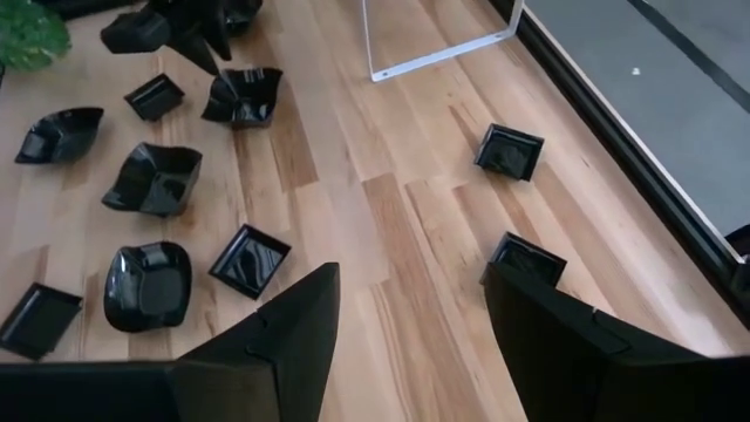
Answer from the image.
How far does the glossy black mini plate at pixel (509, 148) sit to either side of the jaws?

Right by 0.131 metres.

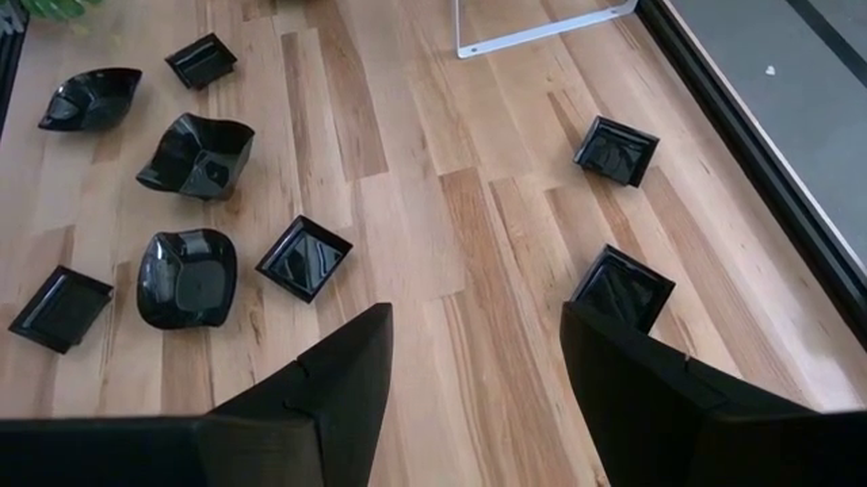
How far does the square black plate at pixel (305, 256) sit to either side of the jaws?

Left by 0.130 metres.

